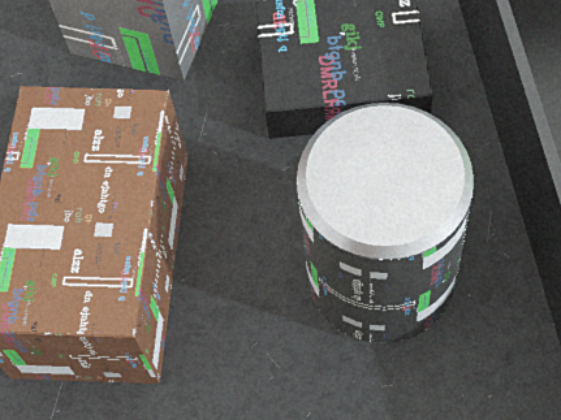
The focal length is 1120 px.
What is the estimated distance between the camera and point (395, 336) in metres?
0.53

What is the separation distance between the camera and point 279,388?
0.54m

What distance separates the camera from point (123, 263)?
0.50 m

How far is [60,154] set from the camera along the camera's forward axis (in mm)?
528

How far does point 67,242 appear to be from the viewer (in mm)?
507

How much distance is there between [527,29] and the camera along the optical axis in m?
0.62
